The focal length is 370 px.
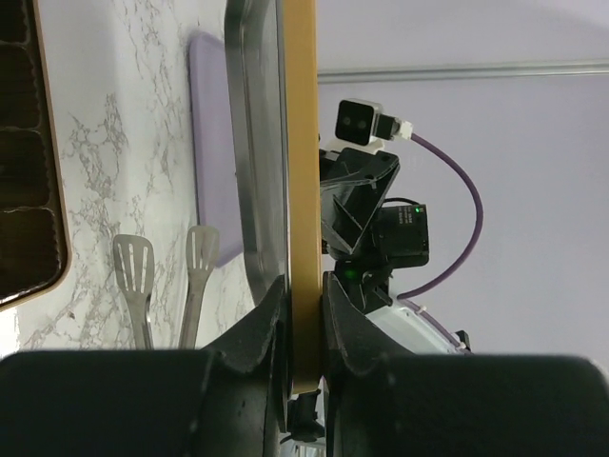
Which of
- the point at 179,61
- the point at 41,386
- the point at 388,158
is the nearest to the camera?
the point at 41,386

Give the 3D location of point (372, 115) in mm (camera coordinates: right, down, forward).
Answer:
(62, -113, 368)

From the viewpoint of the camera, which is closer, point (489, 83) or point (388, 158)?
point (388, 158)

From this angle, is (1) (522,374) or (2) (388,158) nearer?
(1) (522,374)

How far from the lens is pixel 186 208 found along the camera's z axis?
45.7 centimetres

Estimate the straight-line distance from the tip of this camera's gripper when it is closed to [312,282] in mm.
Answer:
36

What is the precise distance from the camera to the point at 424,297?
39.16 inches

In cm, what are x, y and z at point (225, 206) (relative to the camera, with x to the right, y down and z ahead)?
(-12.7, -3.6, 55.6)

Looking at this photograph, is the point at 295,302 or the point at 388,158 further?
the point at 388,158

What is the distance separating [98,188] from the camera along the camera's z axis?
318 mm

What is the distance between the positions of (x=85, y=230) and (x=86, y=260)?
25mm

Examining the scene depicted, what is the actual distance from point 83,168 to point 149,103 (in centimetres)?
11.4

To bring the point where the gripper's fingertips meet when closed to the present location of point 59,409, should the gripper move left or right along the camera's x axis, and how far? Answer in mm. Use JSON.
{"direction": "left", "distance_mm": 19}

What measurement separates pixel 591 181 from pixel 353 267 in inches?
30.76

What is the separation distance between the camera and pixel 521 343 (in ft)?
3.132

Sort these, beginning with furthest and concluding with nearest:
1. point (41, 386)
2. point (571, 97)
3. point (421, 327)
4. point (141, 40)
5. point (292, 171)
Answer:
point (571, 97)
point (421, 327)
point (141, 40)
point (292, 171)
point (41, 386)

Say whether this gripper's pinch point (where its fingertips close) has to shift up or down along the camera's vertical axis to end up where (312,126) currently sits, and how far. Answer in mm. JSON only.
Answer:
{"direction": "up", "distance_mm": 48}

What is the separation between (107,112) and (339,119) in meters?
0.218

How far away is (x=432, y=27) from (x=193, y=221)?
29.04 inches

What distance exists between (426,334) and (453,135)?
0.618 metres

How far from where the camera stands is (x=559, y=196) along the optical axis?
0.901 metres

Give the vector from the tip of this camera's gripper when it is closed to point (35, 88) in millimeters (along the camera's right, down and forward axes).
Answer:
(-148, -96, 51)

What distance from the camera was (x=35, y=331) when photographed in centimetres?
26.6

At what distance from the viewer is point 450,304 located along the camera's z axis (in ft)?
3.229

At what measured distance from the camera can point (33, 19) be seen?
0.196m

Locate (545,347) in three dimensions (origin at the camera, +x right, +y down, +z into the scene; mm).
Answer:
(602, 298, 944)

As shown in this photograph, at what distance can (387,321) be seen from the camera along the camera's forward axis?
478 millimetres
